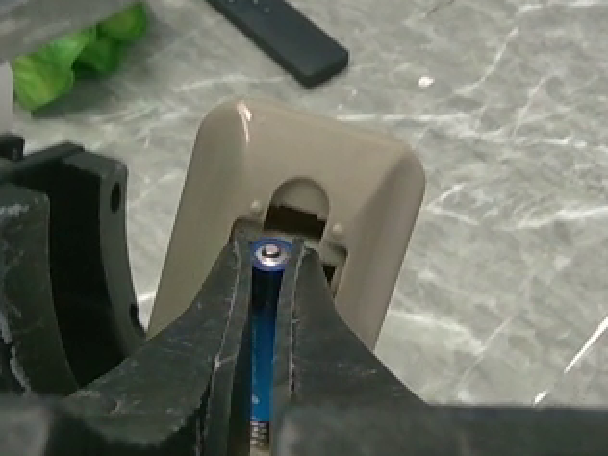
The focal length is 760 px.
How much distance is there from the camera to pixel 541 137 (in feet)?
1.522

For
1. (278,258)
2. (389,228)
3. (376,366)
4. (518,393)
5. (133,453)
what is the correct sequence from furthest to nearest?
(518,393), (389,228), (278,258), (376,366), (133,453)

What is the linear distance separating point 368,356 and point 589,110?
0.434m

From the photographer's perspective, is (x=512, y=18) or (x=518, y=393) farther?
(x=512, y=18)

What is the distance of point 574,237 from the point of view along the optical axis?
1.382ft

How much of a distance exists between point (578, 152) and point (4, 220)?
0.393m

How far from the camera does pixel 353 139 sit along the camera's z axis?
0.151 m

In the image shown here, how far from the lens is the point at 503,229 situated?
1.386 feet

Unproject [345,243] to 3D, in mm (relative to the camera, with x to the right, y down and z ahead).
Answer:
(8, 3, 151)

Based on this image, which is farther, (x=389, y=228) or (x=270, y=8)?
(x=270, y=8)

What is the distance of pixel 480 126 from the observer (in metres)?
0.467

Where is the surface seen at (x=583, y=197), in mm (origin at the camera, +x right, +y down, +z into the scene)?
(162, -18, 438)

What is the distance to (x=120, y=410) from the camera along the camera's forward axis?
7.4 centimetres

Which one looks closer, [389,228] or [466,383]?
[389,228]

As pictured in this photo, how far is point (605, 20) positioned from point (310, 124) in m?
0.456

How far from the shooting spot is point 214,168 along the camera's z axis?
6.14 inches

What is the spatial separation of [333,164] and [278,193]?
0.013m

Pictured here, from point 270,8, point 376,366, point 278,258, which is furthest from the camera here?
point 270,8

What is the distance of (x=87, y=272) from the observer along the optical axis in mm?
183

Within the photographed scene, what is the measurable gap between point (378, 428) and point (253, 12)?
0.498m

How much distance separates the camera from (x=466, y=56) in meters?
0.505

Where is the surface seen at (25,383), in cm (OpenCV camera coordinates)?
(-5.2, 2.9, 14.4)
